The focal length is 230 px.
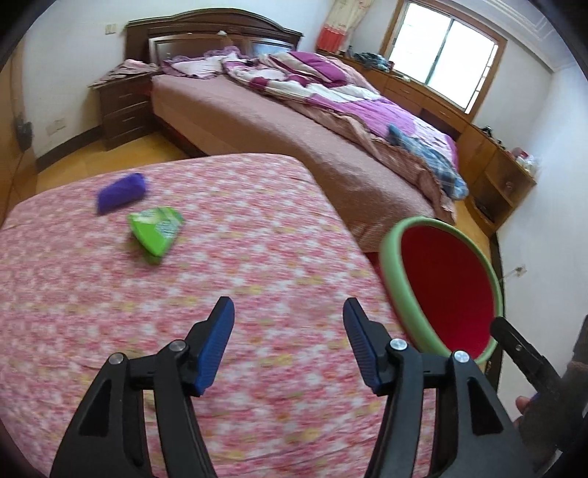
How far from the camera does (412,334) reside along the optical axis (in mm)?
190

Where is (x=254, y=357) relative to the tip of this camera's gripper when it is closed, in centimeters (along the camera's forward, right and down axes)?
(3.2, -3.0, 5.7)

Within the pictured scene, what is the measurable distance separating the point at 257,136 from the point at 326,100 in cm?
34.6

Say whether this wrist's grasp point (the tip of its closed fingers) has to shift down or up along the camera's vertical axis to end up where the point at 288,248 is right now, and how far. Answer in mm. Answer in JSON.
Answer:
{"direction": "up", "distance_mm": 29}

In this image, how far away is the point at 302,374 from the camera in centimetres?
16.2

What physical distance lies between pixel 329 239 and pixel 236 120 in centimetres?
77.0

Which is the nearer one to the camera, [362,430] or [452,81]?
[362,430]

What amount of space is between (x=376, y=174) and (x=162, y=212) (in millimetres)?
616

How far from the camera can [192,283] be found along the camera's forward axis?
0.19 meters

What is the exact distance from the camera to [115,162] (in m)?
1.07

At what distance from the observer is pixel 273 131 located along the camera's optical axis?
2.414ft

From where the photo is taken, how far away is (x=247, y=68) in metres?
1.27

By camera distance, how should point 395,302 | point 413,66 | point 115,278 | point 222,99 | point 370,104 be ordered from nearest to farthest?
point 115,278 → point 395,302 → point 222,99 → point 370,104 → point 413,66

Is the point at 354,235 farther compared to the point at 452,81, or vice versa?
the point at 452,81

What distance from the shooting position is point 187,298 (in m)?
0.18

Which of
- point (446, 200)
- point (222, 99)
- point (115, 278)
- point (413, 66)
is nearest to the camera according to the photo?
point (115, 278)

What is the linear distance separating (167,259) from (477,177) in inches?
110.82

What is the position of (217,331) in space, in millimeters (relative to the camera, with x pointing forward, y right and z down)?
(87, -32, 38)

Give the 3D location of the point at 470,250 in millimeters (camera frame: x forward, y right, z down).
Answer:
(303, 313, 14)

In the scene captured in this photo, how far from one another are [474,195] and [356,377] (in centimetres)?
270.1

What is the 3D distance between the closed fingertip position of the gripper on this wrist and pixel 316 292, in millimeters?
89

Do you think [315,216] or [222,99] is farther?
[222,99]

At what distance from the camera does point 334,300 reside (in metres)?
0.21

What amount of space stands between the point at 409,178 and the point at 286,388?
2.283 ft

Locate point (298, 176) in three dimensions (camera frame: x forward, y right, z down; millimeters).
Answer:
(335, 10, -101)

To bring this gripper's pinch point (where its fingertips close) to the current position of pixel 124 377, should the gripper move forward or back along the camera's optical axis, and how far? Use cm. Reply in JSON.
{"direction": "back", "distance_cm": 7.9}

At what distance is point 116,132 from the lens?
1100 millimetres
